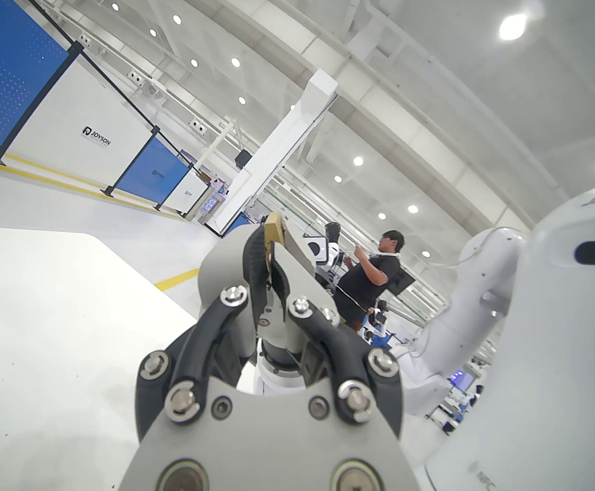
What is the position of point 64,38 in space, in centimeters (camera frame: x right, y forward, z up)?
(-174.0, 136.9, 157.2)

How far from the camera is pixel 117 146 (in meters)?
2.55

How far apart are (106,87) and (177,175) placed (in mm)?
2178

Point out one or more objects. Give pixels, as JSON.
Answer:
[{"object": "key", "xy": [274, 230]}]

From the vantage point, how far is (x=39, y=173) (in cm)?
179.5

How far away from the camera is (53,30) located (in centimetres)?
127.4

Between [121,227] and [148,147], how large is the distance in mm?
1377

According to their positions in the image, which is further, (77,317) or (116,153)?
(116,153)

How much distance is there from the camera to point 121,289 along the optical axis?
0.47 meters

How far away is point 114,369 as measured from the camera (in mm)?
305

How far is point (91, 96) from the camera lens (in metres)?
1.86

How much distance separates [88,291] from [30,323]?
5.52 inches

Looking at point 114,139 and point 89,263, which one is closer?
point 89,263

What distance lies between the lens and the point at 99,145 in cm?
230.2

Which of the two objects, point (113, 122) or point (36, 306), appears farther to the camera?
point (113, 122)

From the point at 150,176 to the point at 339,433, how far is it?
4304mm

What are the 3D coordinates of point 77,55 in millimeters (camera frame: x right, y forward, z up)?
(-1763, 1532, 1543)

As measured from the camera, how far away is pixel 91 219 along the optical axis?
194.4cm
